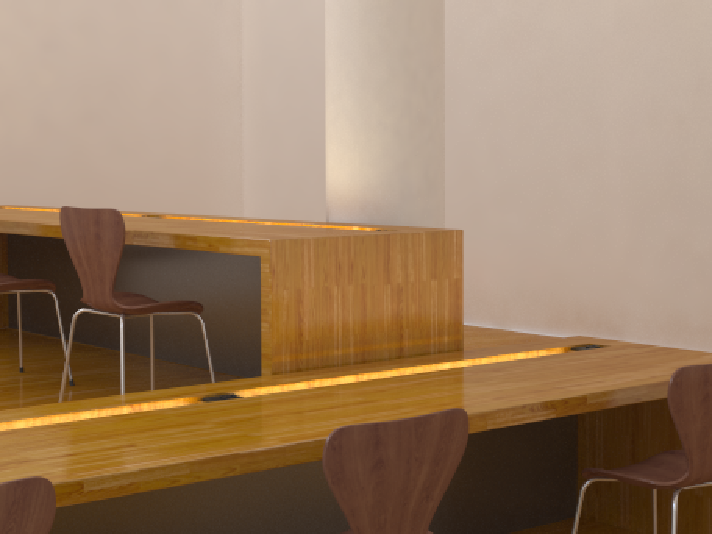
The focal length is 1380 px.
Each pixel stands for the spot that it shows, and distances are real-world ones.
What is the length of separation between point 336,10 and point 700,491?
200 centimetres

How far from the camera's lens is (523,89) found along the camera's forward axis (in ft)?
21.4

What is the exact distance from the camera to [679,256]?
592 cm

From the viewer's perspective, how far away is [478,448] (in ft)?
14.4

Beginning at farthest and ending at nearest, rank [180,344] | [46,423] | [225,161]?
[225,161], [180,344], [46,423]

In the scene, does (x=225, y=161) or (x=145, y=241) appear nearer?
(x=145, y=241)

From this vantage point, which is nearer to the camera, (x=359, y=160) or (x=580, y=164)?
(x=359, y=160)

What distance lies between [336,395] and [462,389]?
0.34 m

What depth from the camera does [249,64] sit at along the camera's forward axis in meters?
8.18

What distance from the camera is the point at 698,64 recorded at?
19.0ft

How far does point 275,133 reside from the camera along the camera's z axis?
802 cm

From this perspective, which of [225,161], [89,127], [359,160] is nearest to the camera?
[359,160]

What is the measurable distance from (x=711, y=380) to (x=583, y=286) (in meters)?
2.83

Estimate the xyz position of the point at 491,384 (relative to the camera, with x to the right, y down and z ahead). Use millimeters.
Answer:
(359, 314, 3736)

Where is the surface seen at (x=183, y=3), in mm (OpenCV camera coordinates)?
(-1000, -1525, 7941)

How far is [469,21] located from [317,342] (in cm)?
317

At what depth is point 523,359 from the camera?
13.7 ft

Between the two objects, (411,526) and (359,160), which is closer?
(411,526)

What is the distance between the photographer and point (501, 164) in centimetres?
666

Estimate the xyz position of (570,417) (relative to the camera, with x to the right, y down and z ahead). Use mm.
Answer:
(713, 501, 4678)

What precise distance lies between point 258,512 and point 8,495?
1668mm

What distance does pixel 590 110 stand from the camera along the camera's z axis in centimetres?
623

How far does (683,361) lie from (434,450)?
152cm
